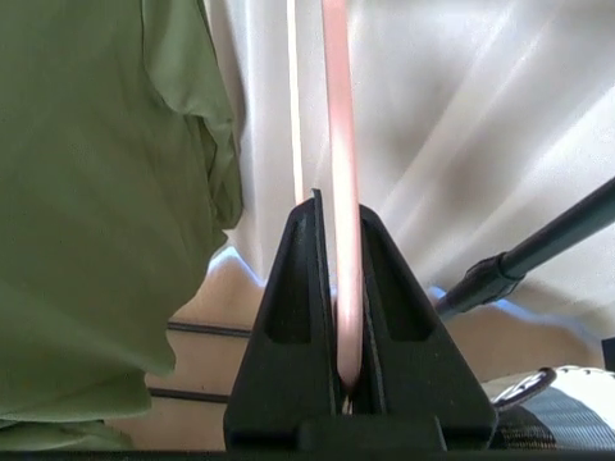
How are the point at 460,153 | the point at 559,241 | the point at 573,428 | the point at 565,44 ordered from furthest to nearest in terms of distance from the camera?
1. the point at 573,428
2. the point at 460,153
3. the point at 565,44
4. the point at 559,241

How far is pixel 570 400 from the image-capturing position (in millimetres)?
753

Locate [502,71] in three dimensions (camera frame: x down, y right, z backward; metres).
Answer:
(-0.158, 0.193, -0.412)

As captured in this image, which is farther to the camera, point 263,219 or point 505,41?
point 263,219

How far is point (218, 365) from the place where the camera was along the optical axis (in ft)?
3.318

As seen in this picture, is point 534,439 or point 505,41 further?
point 534,439

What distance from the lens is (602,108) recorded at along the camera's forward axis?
1.452ft

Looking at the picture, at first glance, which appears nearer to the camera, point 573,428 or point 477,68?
point 477,68

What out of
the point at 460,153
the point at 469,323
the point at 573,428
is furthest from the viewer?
the point at 469,323

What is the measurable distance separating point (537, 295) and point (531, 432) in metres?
0.328

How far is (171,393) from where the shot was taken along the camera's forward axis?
97.6 centimetres

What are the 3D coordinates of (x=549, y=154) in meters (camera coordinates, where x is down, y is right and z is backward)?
(-0.096, 0.305, -0.526)

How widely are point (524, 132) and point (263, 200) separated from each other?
42.8 centimetres

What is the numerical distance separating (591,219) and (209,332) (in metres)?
0.931

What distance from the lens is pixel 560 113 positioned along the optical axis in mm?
458

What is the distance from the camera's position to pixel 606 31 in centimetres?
35.4

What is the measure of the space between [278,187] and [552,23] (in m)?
0.438

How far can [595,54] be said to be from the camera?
0.379m

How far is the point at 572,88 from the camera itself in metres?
0.422

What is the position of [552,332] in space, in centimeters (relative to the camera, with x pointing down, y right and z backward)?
(28.2, 67.9, -115.1)

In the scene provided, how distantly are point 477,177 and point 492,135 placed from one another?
0.103 meters

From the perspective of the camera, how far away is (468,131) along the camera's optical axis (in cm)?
50.4

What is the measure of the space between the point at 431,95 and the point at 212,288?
76.9cm
